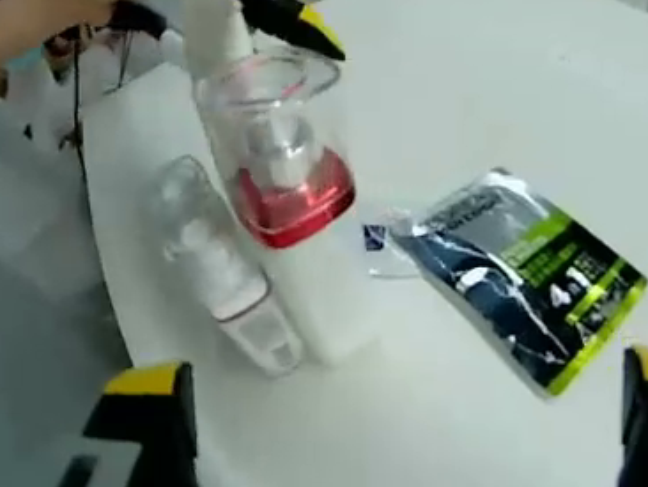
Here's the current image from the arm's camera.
Input: Is the round white table @ (640, 108) less than 10 centimeters out from the lens? Answer in JSON.
Output: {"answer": false}
Input: Is the tall white bottle @ (317, 277) less than 6 centimeters out from the lens? Answer in JSON.
Output: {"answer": false}
Input: Is pixel (149, 316) less than 33 centimeters out from the lens? Answer in JSON.
Output: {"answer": true}
Input: Is pixel (193, 131) less than 90 centimeters out from the lens? Answer in JSON.
Output: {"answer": true}
Input: Is pixel (636, 204) less than 42 centimeters out from the lens? Answer in JSON.
Output: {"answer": true}
